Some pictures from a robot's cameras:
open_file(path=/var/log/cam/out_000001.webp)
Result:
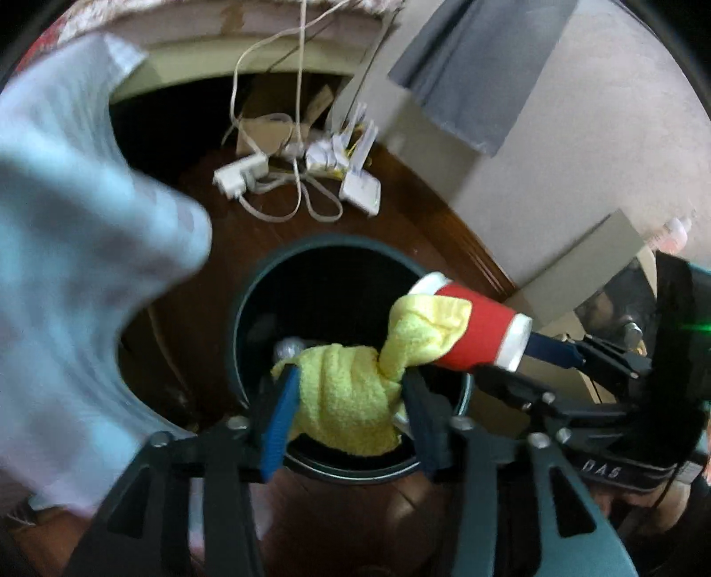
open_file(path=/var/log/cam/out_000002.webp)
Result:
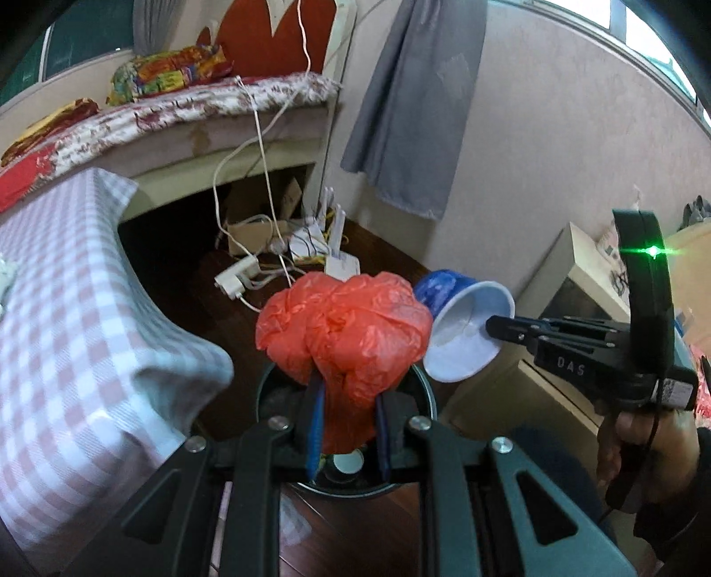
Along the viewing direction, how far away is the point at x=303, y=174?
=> 91.0 cm
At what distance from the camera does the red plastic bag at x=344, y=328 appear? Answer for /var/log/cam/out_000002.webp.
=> 10.8 cm
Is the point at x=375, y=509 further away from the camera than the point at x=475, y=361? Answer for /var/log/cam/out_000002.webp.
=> Yes
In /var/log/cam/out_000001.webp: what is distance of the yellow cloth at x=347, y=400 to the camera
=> 11.2 cm
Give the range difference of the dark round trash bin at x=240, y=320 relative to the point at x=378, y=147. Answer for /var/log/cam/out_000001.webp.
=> -56.0 cm
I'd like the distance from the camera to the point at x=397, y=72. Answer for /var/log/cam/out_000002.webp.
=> 43.3 cm
